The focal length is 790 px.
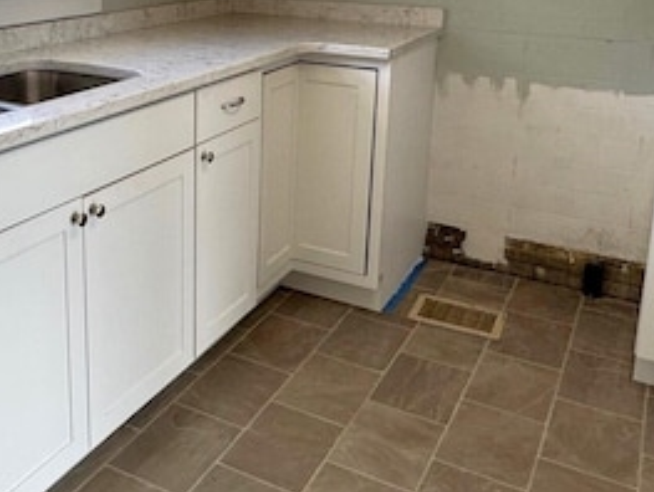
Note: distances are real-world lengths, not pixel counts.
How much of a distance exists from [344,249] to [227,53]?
0.86m

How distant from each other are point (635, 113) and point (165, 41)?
171 cm

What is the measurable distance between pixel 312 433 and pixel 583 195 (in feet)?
4.90

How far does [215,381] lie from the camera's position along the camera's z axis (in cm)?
250

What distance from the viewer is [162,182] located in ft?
6.69

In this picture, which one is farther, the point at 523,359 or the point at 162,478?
the point at 523,359

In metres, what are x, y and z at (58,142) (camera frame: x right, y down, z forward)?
(-0.57, -0.22, 1.63)

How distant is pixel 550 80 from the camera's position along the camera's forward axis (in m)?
3.06

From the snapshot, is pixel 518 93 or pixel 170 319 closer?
pixel 170 319

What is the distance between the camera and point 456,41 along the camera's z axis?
123 inches

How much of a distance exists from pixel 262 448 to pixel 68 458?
538 millimetres

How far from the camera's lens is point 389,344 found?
2801 millimetres

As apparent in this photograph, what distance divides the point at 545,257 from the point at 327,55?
1.24 metres

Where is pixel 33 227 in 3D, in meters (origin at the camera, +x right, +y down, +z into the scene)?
(-0.62, -0.04, 1.63)

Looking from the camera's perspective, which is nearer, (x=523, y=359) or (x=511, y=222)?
(x=523, y=359)

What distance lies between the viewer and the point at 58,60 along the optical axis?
2.14 m

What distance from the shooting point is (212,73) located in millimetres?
2133

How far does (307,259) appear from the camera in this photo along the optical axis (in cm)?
296

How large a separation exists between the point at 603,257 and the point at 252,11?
1715 mm

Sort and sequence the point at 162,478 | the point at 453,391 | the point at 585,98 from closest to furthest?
the point at 162,478 < the point at 453,391 < the point at 585,98

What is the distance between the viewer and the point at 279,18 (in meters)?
3.27

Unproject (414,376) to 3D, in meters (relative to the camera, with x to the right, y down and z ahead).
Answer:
(0.25, 0.39, 2.63)

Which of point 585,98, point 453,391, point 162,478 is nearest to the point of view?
point 162,478
